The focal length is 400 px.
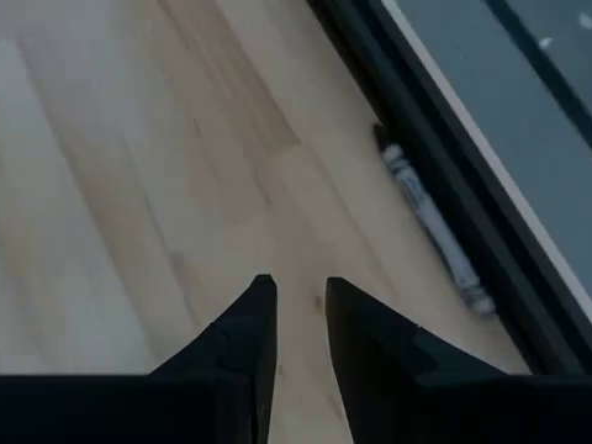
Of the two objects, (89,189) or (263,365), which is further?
(89,189)

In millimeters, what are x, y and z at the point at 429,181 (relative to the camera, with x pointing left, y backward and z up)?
(-55, -171, 17)

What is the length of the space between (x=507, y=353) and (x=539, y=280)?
0.032 meters

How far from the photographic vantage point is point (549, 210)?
0.180 meters

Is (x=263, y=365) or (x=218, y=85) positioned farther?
(x=218, y=85)

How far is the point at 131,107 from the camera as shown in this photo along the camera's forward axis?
6.81 inches

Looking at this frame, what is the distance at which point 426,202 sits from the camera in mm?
171

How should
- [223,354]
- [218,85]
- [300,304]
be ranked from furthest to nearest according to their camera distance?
1. [218,85]
2. [300,304]
3. [223,354]

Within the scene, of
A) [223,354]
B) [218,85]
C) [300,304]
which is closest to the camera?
[223,354]

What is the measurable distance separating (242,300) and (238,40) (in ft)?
0.475

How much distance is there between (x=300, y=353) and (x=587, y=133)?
0.168 metres

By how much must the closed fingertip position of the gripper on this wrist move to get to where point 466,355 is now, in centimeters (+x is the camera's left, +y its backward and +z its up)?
(-2.5, 4.2, -0.2)

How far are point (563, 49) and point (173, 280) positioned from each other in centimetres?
21.8

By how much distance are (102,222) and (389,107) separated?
5.11 inches

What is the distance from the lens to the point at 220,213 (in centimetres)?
16.5

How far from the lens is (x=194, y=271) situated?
15.8 centimetres

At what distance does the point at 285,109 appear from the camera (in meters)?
0.182

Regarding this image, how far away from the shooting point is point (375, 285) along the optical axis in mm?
166

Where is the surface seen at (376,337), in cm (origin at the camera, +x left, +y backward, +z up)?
(-1.4, -7.3, -2.1)

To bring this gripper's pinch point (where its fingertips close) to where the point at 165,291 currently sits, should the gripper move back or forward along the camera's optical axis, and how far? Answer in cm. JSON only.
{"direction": "forward", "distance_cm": 4.5}

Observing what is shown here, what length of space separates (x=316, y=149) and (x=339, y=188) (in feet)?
0.066

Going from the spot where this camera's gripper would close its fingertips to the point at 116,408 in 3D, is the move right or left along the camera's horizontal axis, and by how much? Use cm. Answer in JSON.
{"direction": "left", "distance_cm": 1.8}

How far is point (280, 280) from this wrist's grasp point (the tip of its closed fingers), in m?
0.053

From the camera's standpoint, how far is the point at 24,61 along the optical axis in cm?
17.2

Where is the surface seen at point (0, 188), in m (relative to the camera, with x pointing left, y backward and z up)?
(0.121, -0.156, 0.014)

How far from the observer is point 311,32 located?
194mm

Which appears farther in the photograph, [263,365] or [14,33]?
[14,33]
